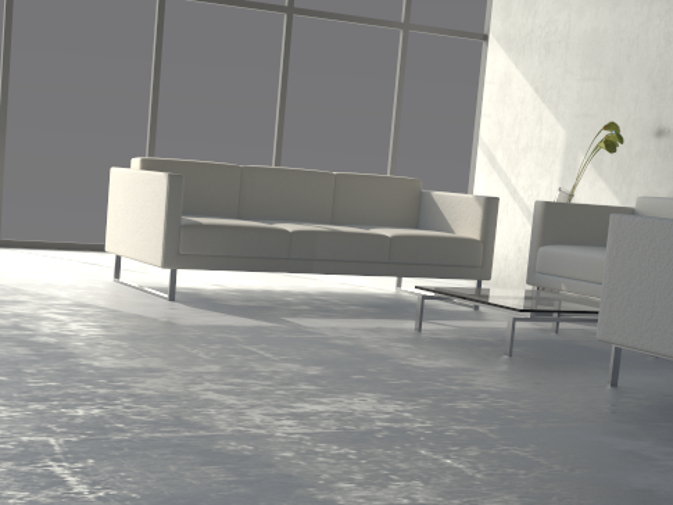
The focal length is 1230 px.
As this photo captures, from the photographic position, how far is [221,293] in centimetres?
622

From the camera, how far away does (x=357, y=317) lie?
5721 millimetres

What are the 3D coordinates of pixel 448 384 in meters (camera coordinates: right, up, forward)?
(0.36, -0.43, 4.05)

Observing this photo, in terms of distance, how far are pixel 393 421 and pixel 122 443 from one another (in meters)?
0.86

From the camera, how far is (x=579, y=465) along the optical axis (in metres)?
3.04

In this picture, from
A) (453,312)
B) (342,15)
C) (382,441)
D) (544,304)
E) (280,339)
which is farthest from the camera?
(342,15)

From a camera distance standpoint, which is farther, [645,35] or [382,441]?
[645,35]

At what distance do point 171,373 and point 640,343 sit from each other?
155 cm

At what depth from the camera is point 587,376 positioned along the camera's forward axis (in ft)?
14.8

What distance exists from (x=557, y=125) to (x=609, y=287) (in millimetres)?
3524

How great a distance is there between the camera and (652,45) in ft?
23.0

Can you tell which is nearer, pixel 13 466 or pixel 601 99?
pixel 13 466

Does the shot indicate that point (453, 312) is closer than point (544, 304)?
No

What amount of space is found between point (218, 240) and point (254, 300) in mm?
430

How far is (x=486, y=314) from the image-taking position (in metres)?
6.33

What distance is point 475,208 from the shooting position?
6.60 meters

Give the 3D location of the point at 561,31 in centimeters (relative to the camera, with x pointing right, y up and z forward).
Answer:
(135, 133, 767)

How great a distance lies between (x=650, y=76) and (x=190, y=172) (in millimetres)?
2622

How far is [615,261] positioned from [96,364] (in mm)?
1776

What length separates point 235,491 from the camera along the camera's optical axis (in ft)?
8.15

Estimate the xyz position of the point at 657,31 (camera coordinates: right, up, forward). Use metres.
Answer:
(1.74, 1.20, 6.98)

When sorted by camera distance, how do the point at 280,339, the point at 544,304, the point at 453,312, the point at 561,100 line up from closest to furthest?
the point at 280,339 < the point at 544,304 < the point at 453,312 < the point at 561,100

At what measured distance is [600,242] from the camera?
6.64 meters
